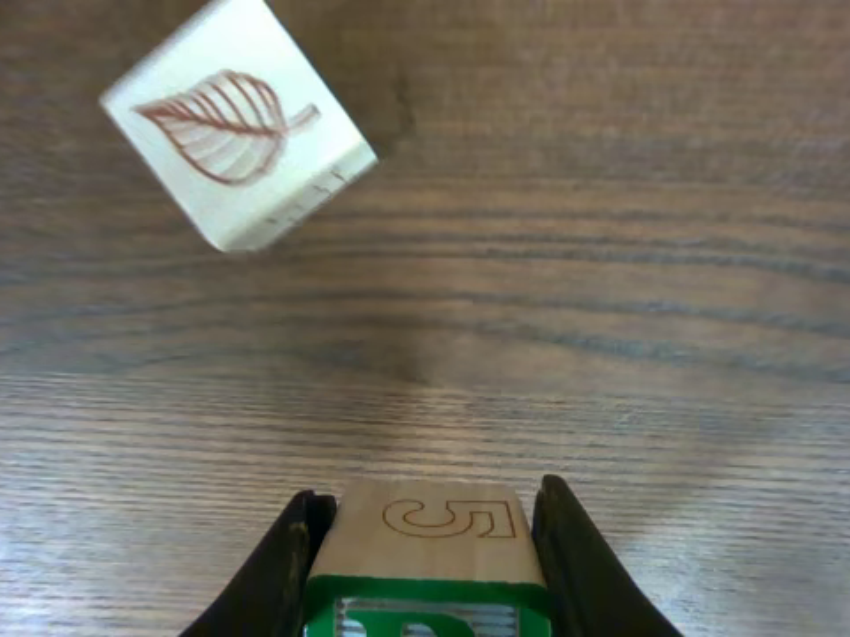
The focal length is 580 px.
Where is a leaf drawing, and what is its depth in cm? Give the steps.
Location: (225, 124)
Endpoints: (184, 158), (261, 79)
Size in pixels = sqrt((261 - 184)^2 + (158 - 79)^2) = 110 px
True size ≈ 1.7 cm
Depth = focal length * true size / size in pixels = 580 * 1.7 / 110 = 9.0 cm
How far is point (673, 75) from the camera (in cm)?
11.7
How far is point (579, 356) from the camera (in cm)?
12.5
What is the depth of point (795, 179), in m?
0.119
